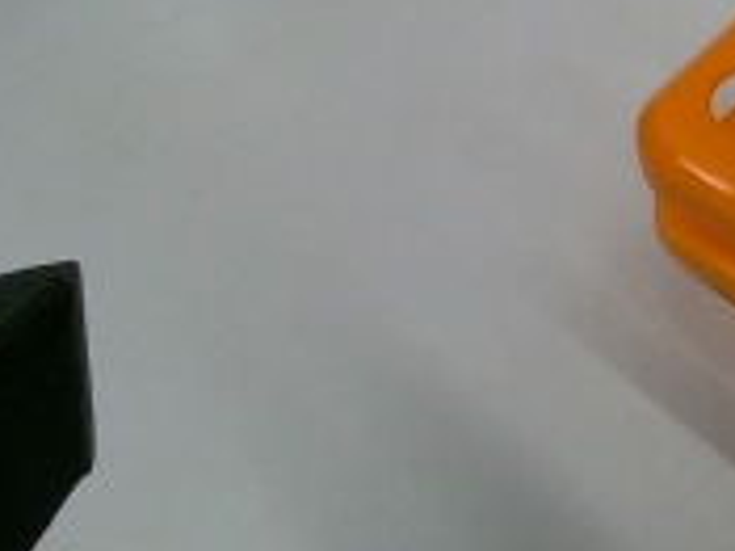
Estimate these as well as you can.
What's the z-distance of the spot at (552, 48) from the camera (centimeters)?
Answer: Estimated at 24.7 cm.
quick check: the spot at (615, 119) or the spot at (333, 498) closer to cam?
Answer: The spot at (333, 498) is in front.
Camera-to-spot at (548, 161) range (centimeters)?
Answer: About 22.6 cm from the camera.
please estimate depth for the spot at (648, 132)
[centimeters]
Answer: It's roughly 16.4 cm from the lens.
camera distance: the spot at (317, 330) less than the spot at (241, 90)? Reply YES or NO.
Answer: YES
